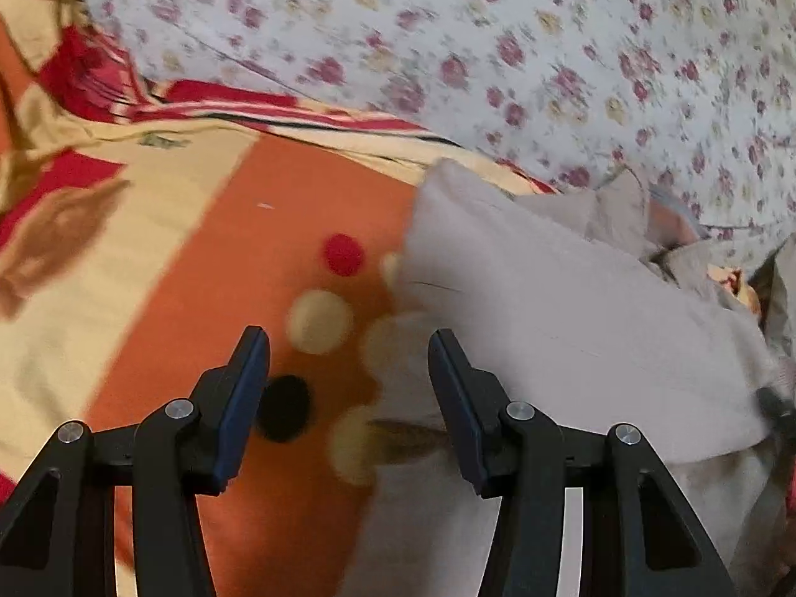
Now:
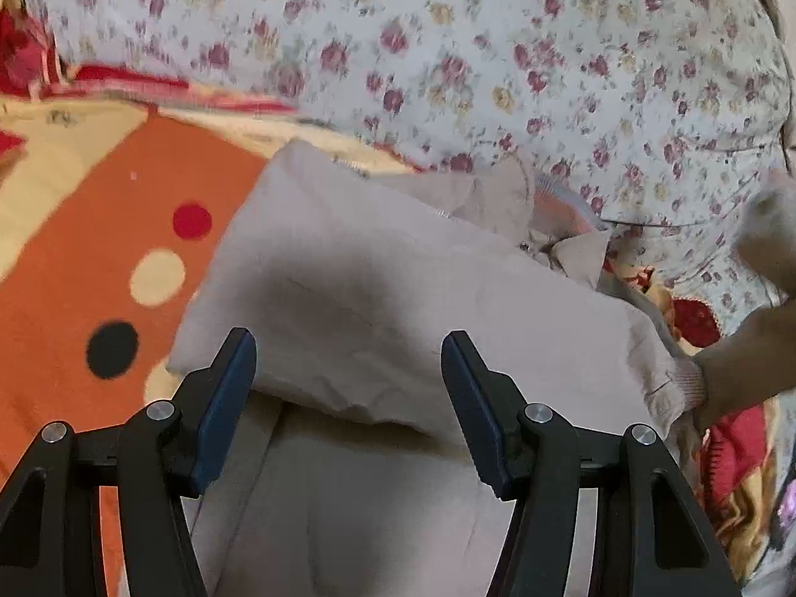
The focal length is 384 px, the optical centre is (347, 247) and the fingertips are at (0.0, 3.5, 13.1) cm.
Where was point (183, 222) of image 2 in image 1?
[333, 255]
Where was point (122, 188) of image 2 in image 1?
[253, 218]
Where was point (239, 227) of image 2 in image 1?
[409, 263]
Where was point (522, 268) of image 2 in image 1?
[638, 281]
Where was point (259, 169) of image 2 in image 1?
[409, 193]
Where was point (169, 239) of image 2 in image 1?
[322, 275]
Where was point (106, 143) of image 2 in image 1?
[222, 169]
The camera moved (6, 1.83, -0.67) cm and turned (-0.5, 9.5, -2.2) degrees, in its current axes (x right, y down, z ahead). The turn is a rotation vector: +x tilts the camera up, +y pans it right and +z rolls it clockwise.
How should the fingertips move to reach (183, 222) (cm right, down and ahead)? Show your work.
Same point in image 1: (333, 255)
Lens distortion: too large to triangulate
Depth ≈ 23.3 cm
Right of the camera ≈ -10.6 cm
Down from the camera ≈ -1.7 cm
Offset = (right, down, depth) - fingertips = (-10.6, -1.7, 23.3) - (0.0, 3.5, 13.1) = (-10.6, -5.2, 10.2) cm
Between the fingers? no
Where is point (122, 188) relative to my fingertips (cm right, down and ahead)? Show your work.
Same point in image 1: (253, 218)
Lens distortion: too large to triangulate
Depth ≈ 23.4 cm
Right of the camera ≈ -15.7 cm
Down from the camera ≈ -4.2 cm
Offset = (right, down, depth) - fingertips = (-15.7, -4.2, 23.4) - (0.0, 3.5, 13.1) = (-15.7, -7.7, 10.3) cm
Between the fingers? no
